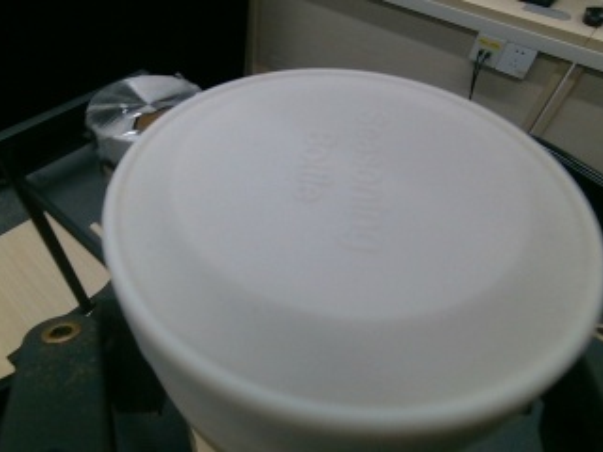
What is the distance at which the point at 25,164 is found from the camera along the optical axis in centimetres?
26.6

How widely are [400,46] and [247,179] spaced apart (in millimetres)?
1547

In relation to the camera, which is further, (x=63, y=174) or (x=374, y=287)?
(x=63, y=174)

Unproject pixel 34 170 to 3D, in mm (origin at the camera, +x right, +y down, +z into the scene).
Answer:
(-189, -40, 275)

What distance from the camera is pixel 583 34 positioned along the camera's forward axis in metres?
1.135

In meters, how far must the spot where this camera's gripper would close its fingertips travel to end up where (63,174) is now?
0.242

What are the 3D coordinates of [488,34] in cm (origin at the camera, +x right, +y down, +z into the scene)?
(54.9, -56.4, 124.5)

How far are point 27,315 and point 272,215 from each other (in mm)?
580

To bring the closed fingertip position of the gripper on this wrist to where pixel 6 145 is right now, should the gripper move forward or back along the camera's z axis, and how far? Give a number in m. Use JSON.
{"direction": "forward", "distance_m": 0.137}

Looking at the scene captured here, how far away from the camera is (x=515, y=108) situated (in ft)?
4.474

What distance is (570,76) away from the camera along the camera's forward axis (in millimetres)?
1218

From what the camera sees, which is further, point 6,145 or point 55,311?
point 55,311

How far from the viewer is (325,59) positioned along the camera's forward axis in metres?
1.650

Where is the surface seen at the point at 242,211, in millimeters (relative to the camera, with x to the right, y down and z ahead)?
(-11, -3, 74)

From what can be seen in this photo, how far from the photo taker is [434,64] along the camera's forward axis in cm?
142.5

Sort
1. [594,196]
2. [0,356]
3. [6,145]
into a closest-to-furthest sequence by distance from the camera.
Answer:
[6,145] < [0,356] < [594,196]

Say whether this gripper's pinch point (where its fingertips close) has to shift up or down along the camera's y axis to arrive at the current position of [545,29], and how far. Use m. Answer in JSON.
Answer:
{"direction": "up", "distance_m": 0.545}

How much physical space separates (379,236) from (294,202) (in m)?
0.016

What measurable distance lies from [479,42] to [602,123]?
425 mm

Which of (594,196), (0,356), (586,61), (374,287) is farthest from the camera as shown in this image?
(586,61)

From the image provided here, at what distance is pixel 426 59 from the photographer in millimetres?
1430

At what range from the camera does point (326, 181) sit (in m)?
0.080

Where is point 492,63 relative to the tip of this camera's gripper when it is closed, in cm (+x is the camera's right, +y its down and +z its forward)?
(57.9, -50.3, 117.5)

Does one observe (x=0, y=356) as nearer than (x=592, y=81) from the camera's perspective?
Yes

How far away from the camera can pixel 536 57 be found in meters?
1.232

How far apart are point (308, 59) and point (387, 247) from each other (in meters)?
1.766
